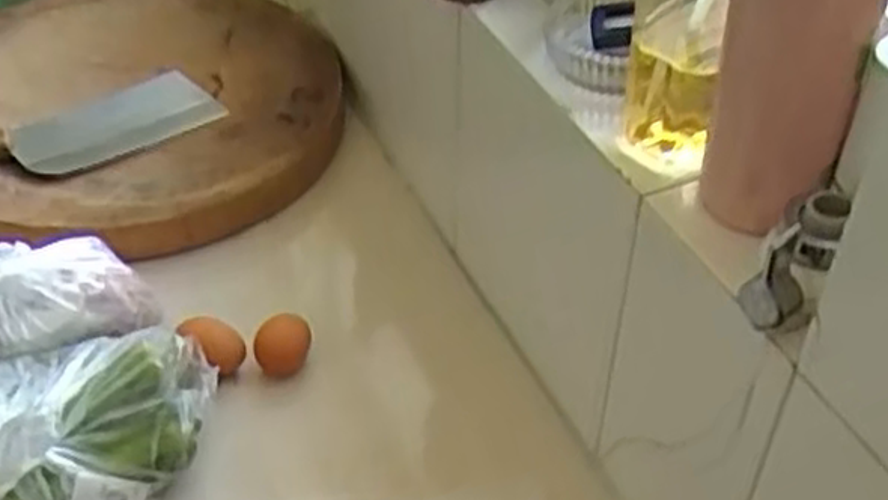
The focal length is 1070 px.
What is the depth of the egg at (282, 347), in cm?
81.3
